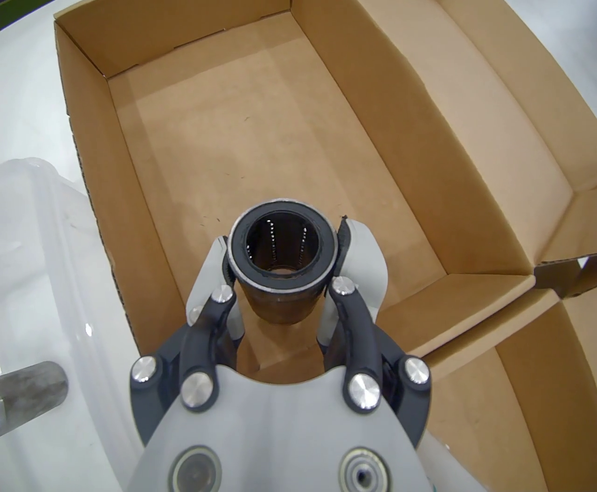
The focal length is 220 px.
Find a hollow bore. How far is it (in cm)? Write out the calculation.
Pixel: (280, 304)
Edges: (240, 282), (335, 234)
Size in the image = √((335 − 240)² + (282 − 234)²) = 106 px
Physical size ≈ 5.0 cm
Depth = focal length × physical size / size in the image = 220 × 5.0 / 106 = 10.4 cm
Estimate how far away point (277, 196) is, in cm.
18.8
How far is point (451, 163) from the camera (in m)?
0.137
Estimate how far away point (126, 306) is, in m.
0.111
